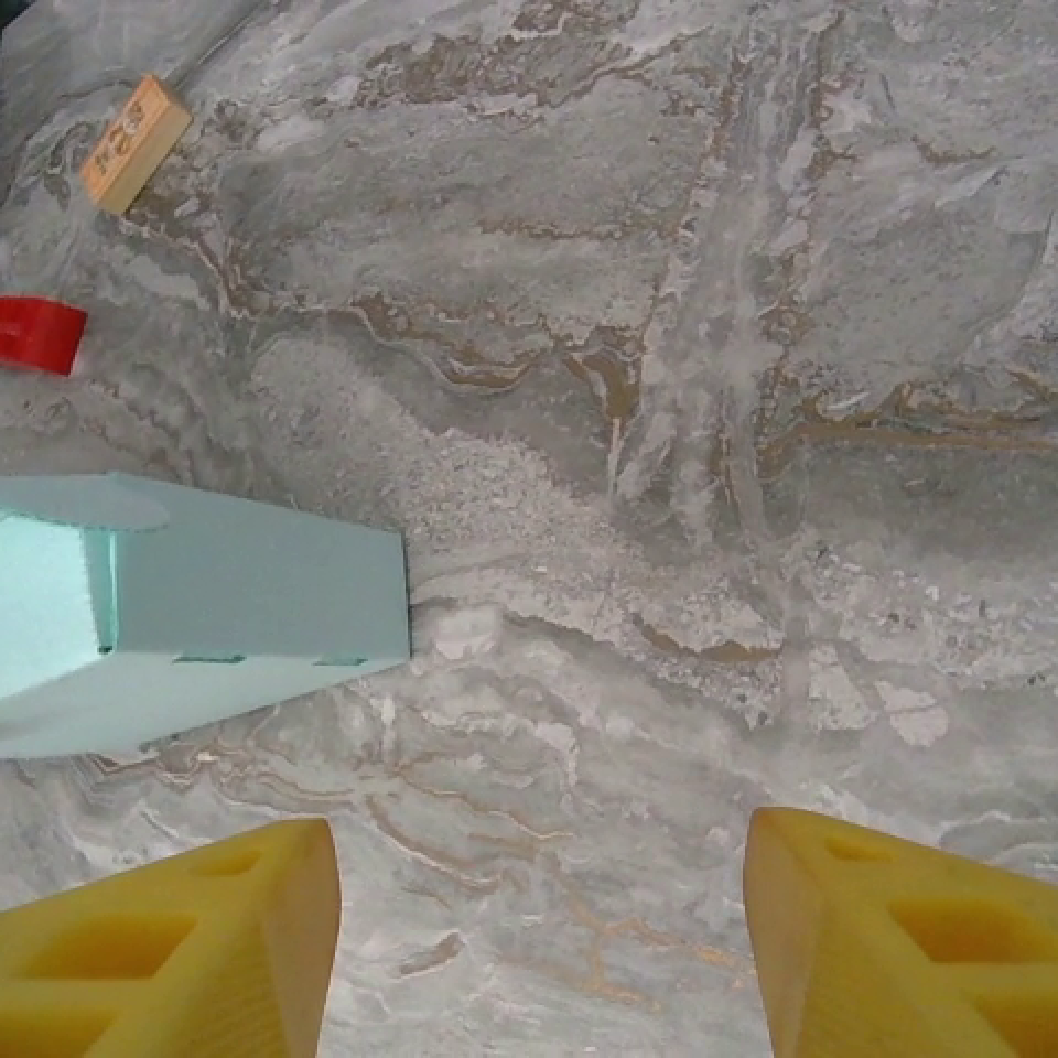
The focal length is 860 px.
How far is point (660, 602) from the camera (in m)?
0.229
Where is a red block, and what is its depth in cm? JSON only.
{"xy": [31, 331], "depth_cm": 39.7}
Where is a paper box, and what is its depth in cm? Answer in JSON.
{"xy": [111, 611], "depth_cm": 18.5}
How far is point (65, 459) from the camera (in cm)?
39.3
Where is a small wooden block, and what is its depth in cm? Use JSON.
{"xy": [155, 120], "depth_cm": 38.2}
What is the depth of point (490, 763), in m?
0.247
